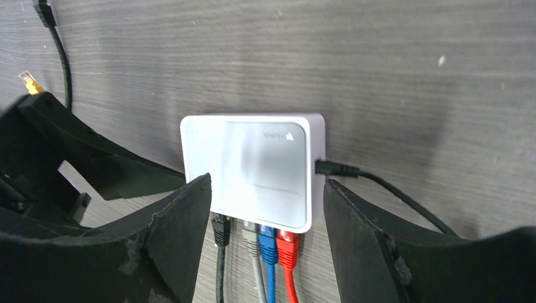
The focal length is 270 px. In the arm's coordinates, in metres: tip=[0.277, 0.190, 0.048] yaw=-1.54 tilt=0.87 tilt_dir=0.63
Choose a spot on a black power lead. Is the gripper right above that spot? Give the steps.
Black power lead: pixel (326, 167)
Where the gripper would land: (278, 176)
Offset right in the picture: about 0.026 m
Offset up in the picture: about 0.008 m
Picture right, in the arm's axes = (cos(yaw), sin(yaw)) = (cos(-1.54), sin(-1.54)) = (0.031, -1.000)
Picture up, in the arm's axes = (-sin(yaw), cos(yaw)) = (1.000, 0.031)
Move = offset right * picture right + offset up * picture up = 0.026 * (0.031, -1.000) + 0.008 * (1.000, 0.031) = (0.009, -0.026) m
New position = tip + move = (0.277, 0.190) + (0.009, -0.026) = (0.286, 0.164) m
Length of the move = sqrt(0.009^2 + (-0.026)^2) = 0.028 m
Lined up (within 0.02 m)? 0.028 >= 0.02, so no
